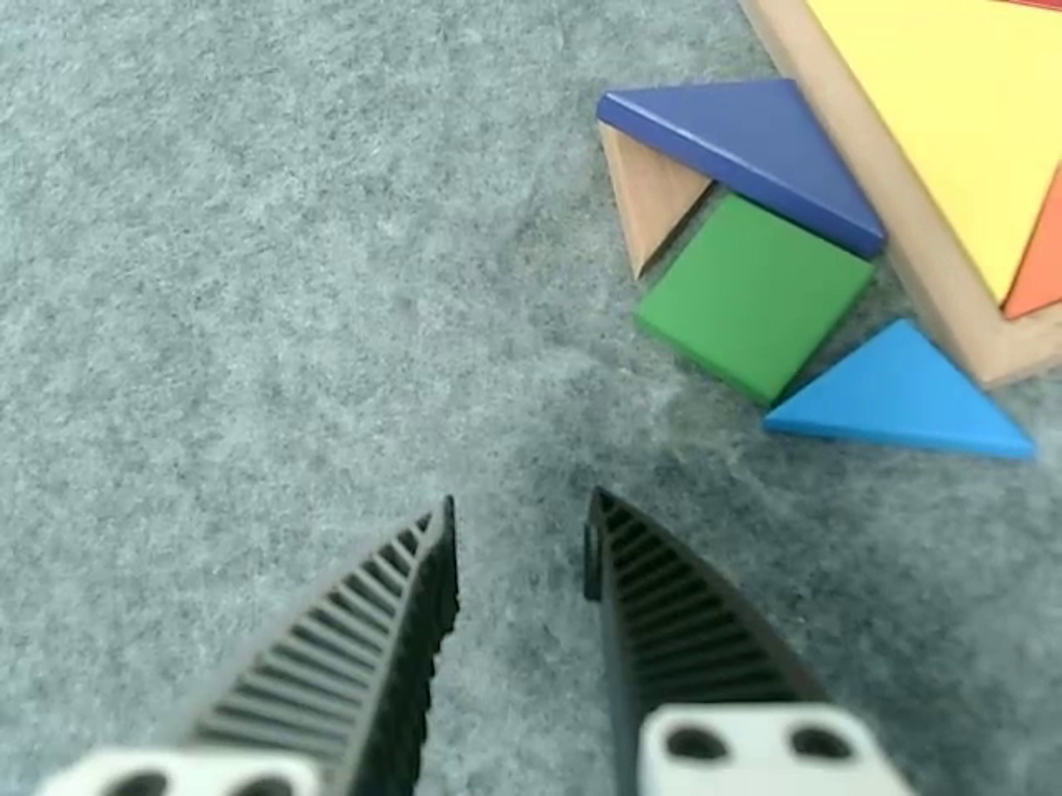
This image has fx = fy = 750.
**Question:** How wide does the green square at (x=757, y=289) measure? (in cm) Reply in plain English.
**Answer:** A gripper closing on the green square at (x=757, y=289) needs an opening of about 3.2 cm.

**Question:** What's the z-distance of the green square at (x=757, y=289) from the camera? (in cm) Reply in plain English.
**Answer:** The range from the camera to the green square at (x=757, y=289) is 14.8 cm.

